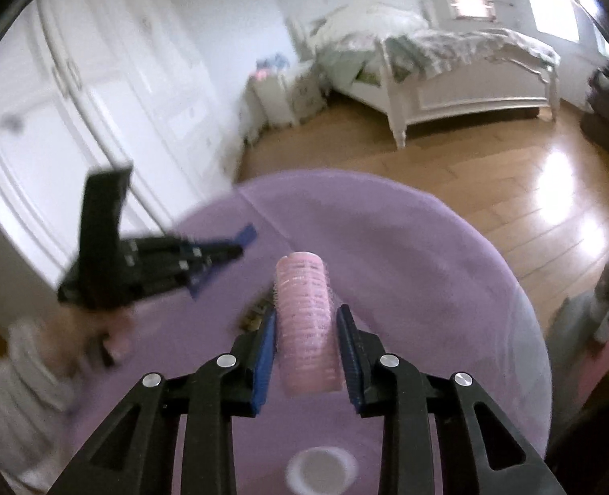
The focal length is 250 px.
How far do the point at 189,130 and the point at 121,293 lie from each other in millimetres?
1377

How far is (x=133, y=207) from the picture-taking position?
66.3 cm

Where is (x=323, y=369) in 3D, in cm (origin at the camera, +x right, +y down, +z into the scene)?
(0.8, 5.2, 9.7)

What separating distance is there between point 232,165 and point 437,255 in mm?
1846

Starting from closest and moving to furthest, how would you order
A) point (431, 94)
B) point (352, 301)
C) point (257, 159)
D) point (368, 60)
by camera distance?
point (352, 301) < point (431, 94) < point (368, 60) < point (257, 159)

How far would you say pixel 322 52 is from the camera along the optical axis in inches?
92.24

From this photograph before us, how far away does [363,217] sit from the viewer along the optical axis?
0.234 meters

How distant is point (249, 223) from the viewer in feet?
0.983

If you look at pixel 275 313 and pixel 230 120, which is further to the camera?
pixel 230 120

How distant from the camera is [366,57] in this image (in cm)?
133.0

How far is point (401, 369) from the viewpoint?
0.230ft

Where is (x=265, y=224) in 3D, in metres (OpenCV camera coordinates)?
(-0.045, -0.026, 0.285)

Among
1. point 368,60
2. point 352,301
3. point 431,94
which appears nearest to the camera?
point 352,301

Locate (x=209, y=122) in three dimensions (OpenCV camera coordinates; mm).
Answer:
(-674, -897, 1519)

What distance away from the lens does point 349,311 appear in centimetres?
10.9

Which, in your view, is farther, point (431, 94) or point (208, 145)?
point (208, 145)

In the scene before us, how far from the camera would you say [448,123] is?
145.7cm

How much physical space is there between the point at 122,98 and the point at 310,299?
105.5cm

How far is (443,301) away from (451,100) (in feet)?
5.403

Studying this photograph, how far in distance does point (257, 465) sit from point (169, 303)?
0.205 meters

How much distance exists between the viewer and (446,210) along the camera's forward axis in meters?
0.200

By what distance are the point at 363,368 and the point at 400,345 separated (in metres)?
0.085

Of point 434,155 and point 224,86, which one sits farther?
point 224,86
